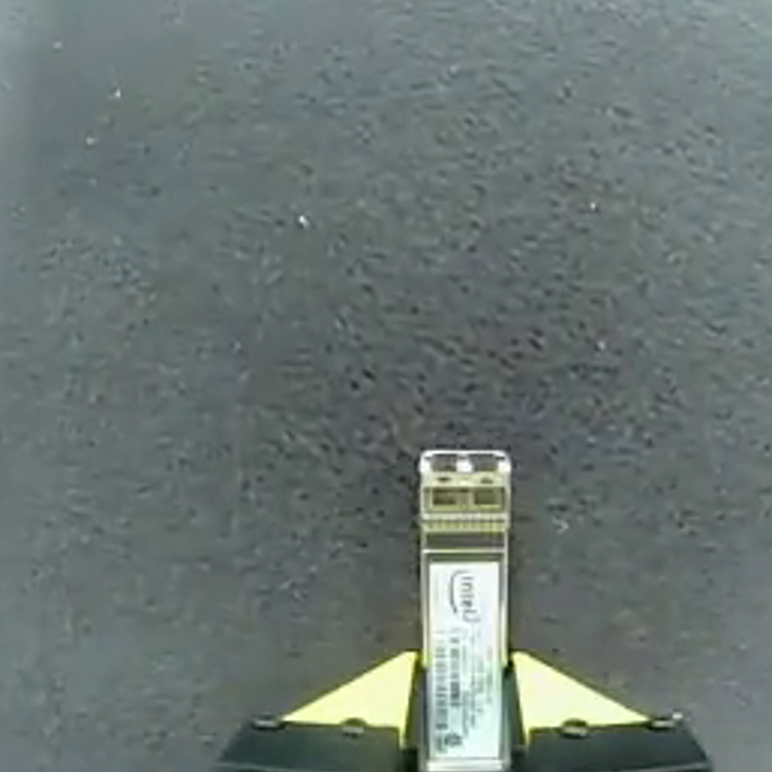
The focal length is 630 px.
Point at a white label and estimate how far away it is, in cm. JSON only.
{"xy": [464, 590], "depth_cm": 10.3}
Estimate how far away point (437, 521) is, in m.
0.10
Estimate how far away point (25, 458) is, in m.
0.10
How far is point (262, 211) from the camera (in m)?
0.10
